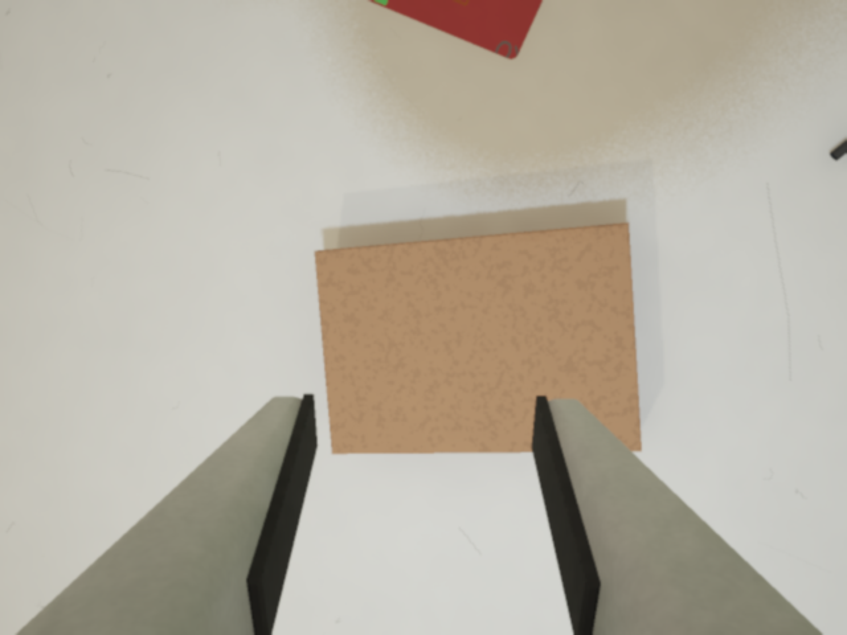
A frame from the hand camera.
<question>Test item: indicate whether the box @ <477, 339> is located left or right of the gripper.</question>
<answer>right</answer>
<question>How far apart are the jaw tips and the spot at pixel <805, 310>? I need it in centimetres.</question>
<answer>24.0 centimetres</answer>
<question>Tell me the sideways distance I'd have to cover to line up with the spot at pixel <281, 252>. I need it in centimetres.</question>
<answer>7.2 centimetres left</answer>
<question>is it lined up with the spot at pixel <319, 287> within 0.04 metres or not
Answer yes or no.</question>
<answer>no</answer>
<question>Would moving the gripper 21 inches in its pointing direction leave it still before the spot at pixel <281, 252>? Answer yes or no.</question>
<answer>no</answer>
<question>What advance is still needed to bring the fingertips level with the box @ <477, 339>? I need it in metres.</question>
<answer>0.172 metres</answer>
